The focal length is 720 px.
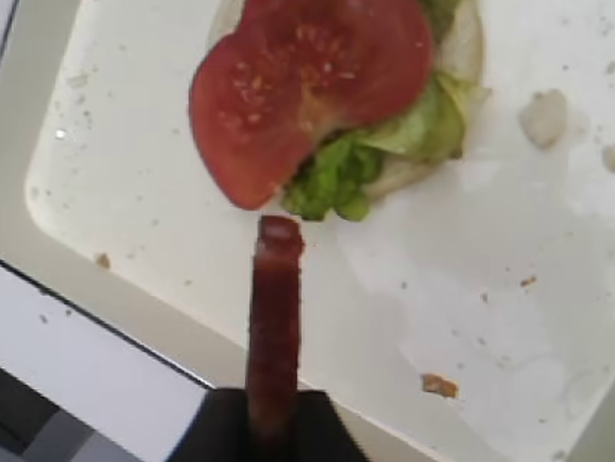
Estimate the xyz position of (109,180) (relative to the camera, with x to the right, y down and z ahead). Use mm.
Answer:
(-80, -20, 288)

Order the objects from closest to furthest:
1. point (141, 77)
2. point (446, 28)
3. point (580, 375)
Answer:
point (446, 28), point (580, 375), point (141, 77)

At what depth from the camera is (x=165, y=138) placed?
0.916 ft

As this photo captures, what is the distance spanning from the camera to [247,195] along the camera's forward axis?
24.4cm

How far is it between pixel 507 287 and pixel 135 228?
14.3cm

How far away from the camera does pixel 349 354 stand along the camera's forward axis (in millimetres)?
270

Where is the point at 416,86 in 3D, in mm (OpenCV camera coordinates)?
(32, -42, 216)

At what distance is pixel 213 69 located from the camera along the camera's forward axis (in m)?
0.238

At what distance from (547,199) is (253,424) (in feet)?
0.541

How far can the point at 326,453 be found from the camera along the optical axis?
95 mm

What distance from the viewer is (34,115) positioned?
0.944ft

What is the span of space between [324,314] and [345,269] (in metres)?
0.019

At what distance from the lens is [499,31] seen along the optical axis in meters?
0.242

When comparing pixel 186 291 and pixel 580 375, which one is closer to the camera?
pixel 580 375

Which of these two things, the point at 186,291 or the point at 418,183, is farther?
the point at 186,291

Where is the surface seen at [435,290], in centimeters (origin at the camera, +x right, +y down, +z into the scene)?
(4.5, 2.1, 25.8)

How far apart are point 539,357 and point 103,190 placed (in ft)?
0.578

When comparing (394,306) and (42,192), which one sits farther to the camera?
(42,192)

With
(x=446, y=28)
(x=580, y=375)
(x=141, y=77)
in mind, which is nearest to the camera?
(x=446, y=28)

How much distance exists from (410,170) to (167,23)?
10.9 cm

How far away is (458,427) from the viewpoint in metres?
0.263

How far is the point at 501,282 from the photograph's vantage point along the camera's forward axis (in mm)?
251

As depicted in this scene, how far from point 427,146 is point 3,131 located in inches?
6.51
